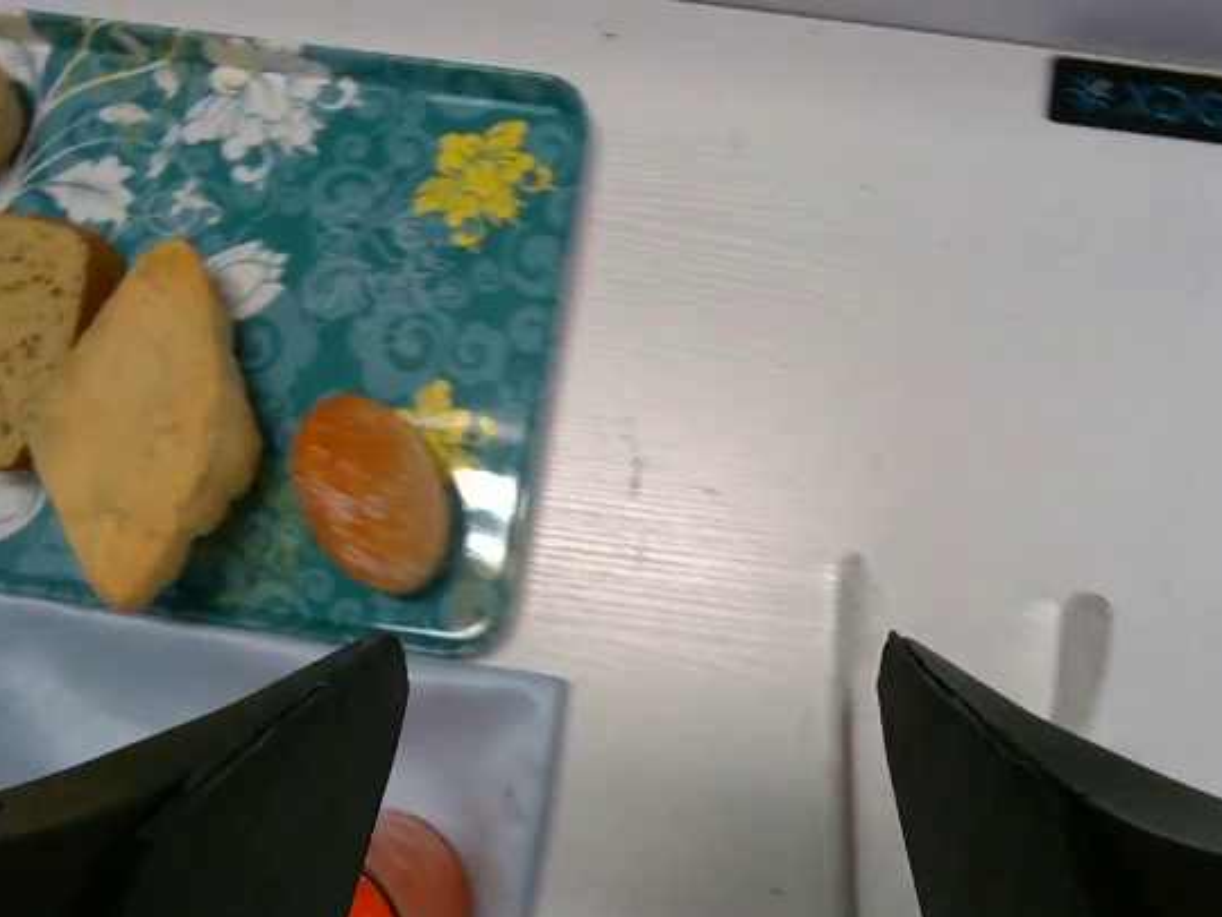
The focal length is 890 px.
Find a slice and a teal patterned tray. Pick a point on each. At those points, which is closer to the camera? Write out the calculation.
Slice: at (143, 435), depth ≈ 34.6 cm
Teal patterned tray: at (374, 204), depth ≈ 40.6 cm
Depths: 34.6 < 40.6
Closer: slice
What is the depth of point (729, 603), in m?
0.386
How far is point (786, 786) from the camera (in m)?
0.377
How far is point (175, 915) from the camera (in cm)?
8.2
